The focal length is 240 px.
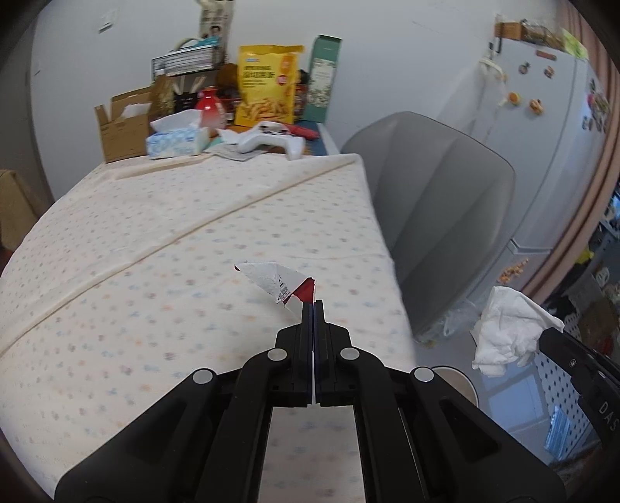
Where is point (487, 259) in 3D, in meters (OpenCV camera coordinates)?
(0.333, 0.023, 0.356)

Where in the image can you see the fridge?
[558, 128]

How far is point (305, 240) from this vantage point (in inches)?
12.27

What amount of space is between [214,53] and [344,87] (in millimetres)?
521

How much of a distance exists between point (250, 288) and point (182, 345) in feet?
0.31

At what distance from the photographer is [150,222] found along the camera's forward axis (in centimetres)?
29.4

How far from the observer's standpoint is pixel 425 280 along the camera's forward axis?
1.665 ft

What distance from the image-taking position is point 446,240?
46.7cm

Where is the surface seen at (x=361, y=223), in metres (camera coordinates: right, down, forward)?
(0.079, -0.037, 0.359)

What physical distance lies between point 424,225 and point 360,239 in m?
0.29

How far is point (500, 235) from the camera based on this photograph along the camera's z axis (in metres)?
0.35

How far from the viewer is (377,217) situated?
64.3 cm

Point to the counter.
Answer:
(155, 240)

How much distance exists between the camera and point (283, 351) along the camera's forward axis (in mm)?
80

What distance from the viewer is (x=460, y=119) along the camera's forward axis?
819mm

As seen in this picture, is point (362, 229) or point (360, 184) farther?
point (360, 184)

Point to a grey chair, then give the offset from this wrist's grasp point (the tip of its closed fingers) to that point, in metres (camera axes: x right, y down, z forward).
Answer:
(438,217), offset (0.300, -0.106, 0.367)

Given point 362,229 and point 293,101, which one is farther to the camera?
point 293,101

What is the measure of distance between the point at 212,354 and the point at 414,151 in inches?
23.95

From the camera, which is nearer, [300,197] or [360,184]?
[300,197]
